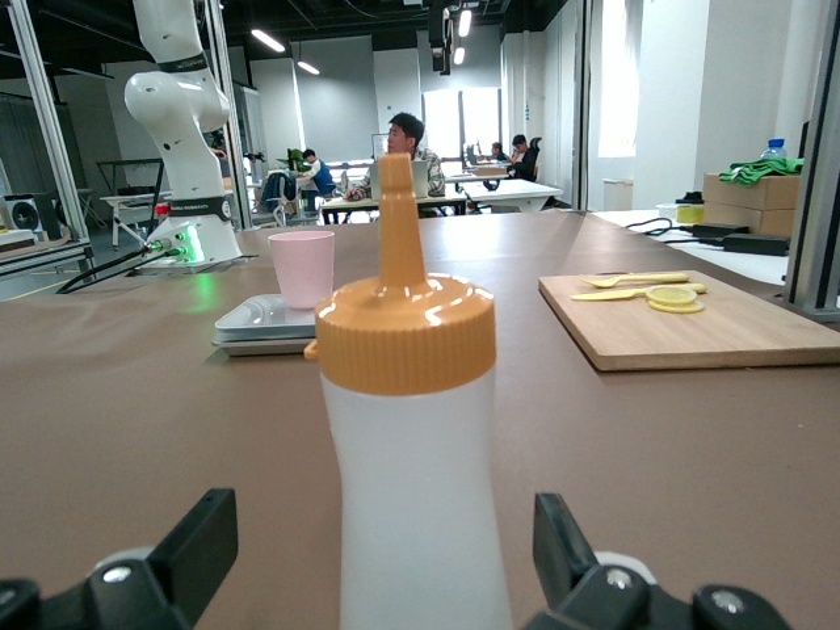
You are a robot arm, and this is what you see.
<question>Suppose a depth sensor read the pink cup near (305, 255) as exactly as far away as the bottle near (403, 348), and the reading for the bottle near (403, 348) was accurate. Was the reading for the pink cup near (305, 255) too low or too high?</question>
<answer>Too low</answer>
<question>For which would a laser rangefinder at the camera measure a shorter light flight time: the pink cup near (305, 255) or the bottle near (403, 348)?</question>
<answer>The bottle</answer>
